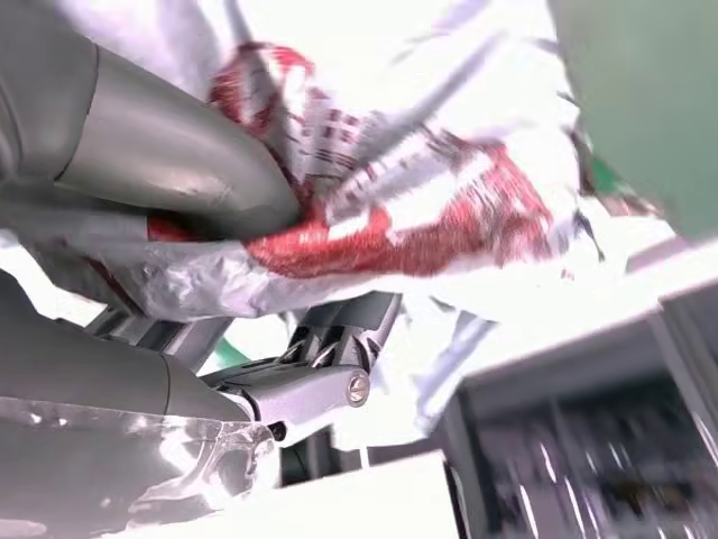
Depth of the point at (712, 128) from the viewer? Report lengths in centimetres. Measured from the camera, the point at (712, 128) is 35.1cm away.
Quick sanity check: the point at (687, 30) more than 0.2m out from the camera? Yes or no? yes
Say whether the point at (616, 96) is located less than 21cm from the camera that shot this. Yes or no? no
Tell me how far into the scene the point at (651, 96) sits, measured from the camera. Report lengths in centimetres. Along the camera's viewing axis, the point at (651, 96) is 31.7cm out.
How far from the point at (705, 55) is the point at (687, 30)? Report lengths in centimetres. The segment joining the point at (687, 30) and the point at (705, 55) has a length of 2.7cm.
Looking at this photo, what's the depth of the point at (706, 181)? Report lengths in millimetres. The distance between the lens and the point at (706, 181) is 402mm.
